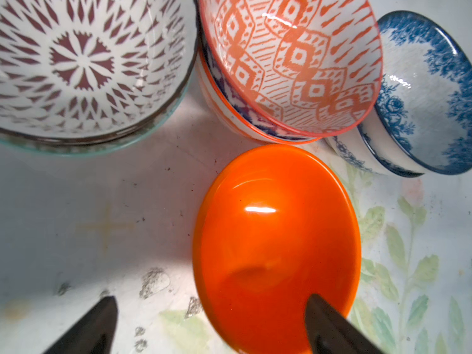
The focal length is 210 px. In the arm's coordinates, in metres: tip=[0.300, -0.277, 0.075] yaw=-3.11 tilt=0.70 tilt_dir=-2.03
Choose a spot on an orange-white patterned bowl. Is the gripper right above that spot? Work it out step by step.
Orange-white patterned bowl: at (291, 30)
Where the gripper would land: (178, 264)
Offset right in the image ≈ 0.072 m
Offset up in the image ≈ 0.161 m
Image right, in the arm's axes = (cos(yaw), sin(yaw)) = (cos(-3.11), sin(-3.11)) = (-1.000, -0.032)
Image up, in the arm's axes = (-sin(yaw), cos(yaw)) = (0.032, -1.000)
Move = offset right × image right + offset up × image up = 0.072 × (-1.000, -0.032) + 0.161 × (0.032, -1.000) = (-0.067, -0.163) m
Target = tip + move = (0.300, -0.277) + (-0.067, -0.163) = (0.233, -0.440) m
Length of the move = √((-0.067)² + (-0.163)²) = 0.176 m
Lined up (within 0.02 m)? 0.176 ≥ 0.02, so no
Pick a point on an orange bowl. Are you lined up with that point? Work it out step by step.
Orange bowl: at (261, 269)
Where the gripper would land: (178, 264)
Offset right in the image ≈ 0.052 m
Offset up in the image ≈ -0.002 m
Image right, in the arm's axes = (cos(yaw), sin(yaw)) = (cos(-3.11), sin(-3.11)) = (-1.000, -0.032)
Image up, in the arm's axes = (-sin(yaw), cos(yaw)) = (0.032, -1.000)
Move = offset right × image right + offset up × image up = 0.052 × (-1.000, -0.032) + (-0.002) × (0.032, -1.000) = (-0.052, 0.000) m
Target = tip + move = (0.300, -0.277) + (-0.052, 0.000) = (0.248, -0.277) m
Length of the move = √((-0.052)² + 0.000²) = 0.052 m
Lined up (within 0.02 m)? 0.052 ≥ 0.02, so no
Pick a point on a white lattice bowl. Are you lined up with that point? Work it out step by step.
White lattice bowl: at (54, 59)
Where the gripper would land: (178, 264)
Offset right in the image ≈ -0.078 m
Offset up in the image ≈ 0.117 m
Image right, in the arm's axes = (cos(yaw), sin(yaw)) = (cos(-3.11), sin(-3.11)) = (-1.000, -0.032)
Image up, in the arm's axes = (-sin(yaw), cos(yaw)) = (0.032, -1.000)
Move = offset right × image right + offset up × image up = -0.078 × (-1.000, -0.032) + 0.117 × (0.032, -1.000) = (0.082, -0.115) m
Target = tip + move = (0.300, -0.277) + (0.082, -0.115) = (0.382, -0.392) m
Length of the move = √(0.082² + (-0.115)²) = 0.141 m
Lined up (within 0.02 m)? 0.141 ≥ 0.02, so no
